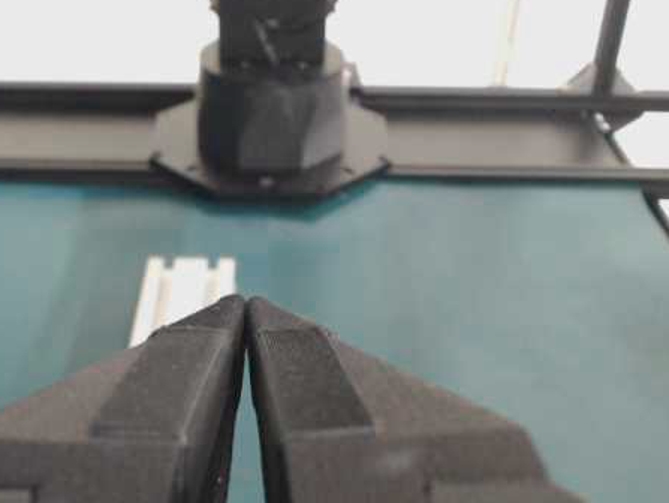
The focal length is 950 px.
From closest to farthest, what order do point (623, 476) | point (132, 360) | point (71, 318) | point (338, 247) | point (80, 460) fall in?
1. point (80, 460)
2. point (132, 360)
3. point (623, 476)
4. point (71, 318)
5. point (338, 247)

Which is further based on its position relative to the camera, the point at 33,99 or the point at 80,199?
the point at 33,99

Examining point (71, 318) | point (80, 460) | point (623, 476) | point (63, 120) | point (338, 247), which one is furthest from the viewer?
point (63, 120)

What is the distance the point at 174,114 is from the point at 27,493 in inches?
36.14

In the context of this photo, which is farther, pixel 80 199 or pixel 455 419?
pixel 80 199

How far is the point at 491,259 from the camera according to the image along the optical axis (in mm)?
786

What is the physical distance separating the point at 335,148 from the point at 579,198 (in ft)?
0.746

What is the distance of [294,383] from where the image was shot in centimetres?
11.4

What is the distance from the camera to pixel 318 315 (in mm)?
707

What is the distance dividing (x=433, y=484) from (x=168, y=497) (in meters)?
0.026

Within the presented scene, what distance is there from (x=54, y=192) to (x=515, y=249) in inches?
16.16

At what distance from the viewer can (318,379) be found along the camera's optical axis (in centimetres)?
11.5

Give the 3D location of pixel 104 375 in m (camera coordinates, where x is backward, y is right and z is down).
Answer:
(-0.116, -0.029, 0.015)

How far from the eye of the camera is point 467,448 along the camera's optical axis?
0.087 metres

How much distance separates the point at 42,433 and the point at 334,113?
79.2 centimetres

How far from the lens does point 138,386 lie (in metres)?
0.111

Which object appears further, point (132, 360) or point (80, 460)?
point (132, 360)

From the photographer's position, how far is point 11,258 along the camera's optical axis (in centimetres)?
75.6

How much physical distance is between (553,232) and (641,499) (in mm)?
311

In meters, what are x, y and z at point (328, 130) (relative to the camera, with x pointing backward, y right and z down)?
(-0.873, -0.006, -0.110)

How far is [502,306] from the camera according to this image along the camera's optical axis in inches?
28.69

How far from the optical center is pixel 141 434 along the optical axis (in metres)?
0.097

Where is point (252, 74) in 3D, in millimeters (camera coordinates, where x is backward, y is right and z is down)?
(-818, -71, -152)
